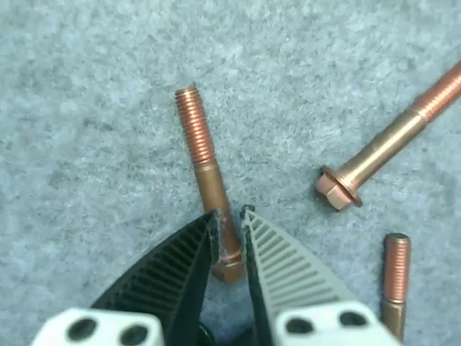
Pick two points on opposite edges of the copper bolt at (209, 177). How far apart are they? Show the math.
Real size ≈ 7.7 cm
Opposite edges: (190, 87), (231, 282)
Size in pixels = √((231 − 190)² + (282 − 87)²) = 199 px
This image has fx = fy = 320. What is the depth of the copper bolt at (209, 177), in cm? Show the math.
Distance from the camera = focal length × real size ÷ size in pixels = 320 × 7.7 ÷ 199 = 12.4 cm
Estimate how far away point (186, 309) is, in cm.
9.0
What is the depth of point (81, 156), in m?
0.128
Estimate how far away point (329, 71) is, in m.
0.124
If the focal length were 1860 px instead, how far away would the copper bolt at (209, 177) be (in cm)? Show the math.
Distance from the camera = focal length × real size ÷ size in pixels = 1860 × 7.7 ÷ 199 = 72.0 cm
